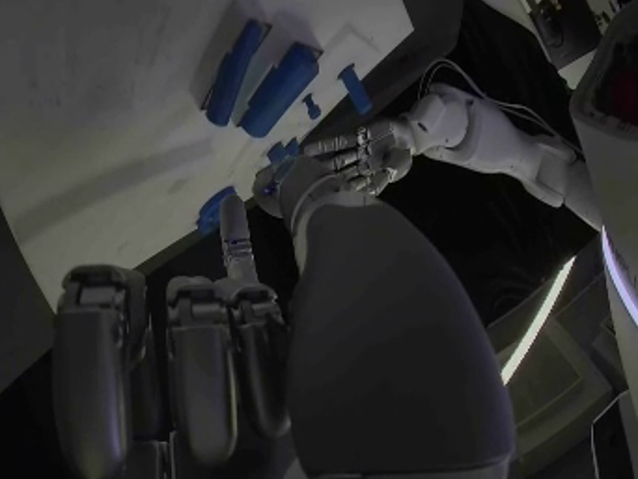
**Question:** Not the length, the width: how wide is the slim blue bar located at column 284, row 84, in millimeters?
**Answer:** 21 millimeters.

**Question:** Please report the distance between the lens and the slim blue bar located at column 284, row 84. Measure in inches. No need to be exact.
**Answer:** 6 inches.

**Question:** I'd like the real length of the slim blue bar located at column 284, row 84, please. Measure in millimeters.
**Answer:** 61 millimeters.

